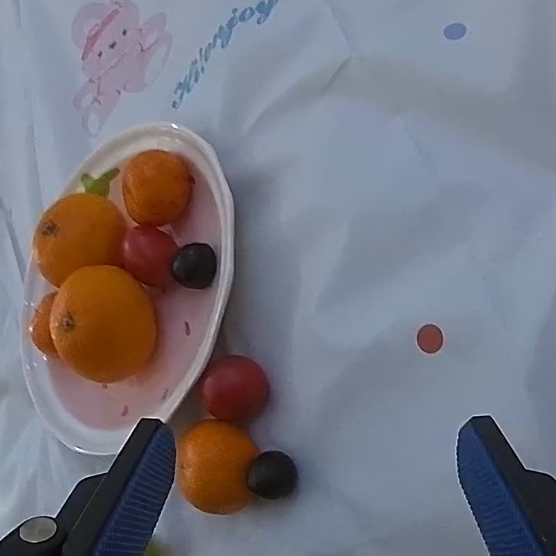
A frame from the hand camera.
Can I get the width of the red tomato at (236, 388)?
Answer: 3.1 cm
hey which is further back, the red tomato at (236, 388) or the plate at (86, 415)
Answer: The plate
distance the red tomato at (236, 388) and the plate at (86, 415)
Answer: 12.4 cm
